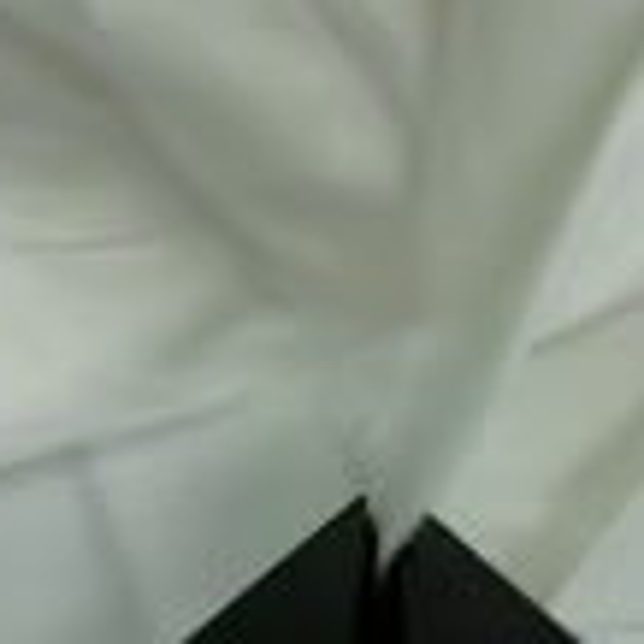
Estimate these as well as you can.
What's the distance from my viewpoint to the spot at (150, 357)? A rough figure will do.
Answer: Looks like 0.27m.
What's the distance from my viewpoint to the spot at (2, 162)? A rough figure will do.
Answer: Looks like 0.25m.
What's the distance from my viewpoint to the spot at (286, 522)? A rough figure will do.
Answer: Looks like 0.30m.
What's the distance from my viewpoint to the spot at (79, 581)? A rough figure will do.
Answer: Looks like 0.29m.
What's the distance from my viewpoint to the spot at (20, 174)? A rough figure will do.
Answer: Looks like 0.25m.
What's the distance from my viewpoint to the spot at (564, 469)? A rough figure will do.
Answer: Looks like 0.30m.
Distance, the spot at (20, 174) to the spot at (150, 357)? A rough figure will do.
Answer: About 0.04m.
